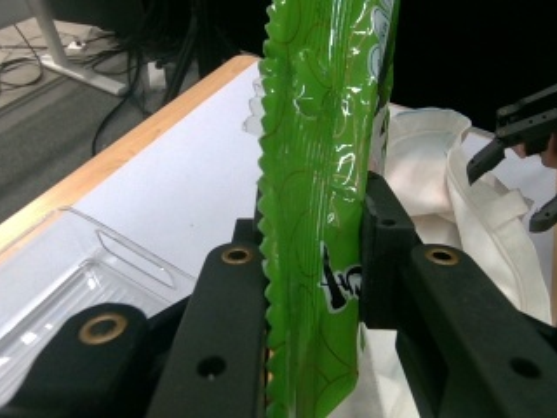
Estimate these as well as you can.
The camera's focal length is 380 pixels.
Q1. Could you estimate how far the surface at 441,229 is from the camera?
(A) 73cm
(B) 42cm
A1. B

Q2. In this picture, how far from the camera is the surface at 296,155?
(A) 6cm
(B) 4cm
(C) 8cm
(D) 3cm
A2. C

Q3. What's the camera depth reading for the surface at 115,16?
(A) 52cm
(B) 29cm
(C) 95cm
(D) 172cm
A3. D

Q4. Distance between the surface at 455,152 and the surface at 359,246 please
(A) 35cm
(B) 16cm
(C) 24cm
A4. A

Q5. Compare the surface at 455,152 with the surface at 359,246: which one is closer to the camera?
(A) the surface at 359,246
(B) the surface at 455,152
A5. A

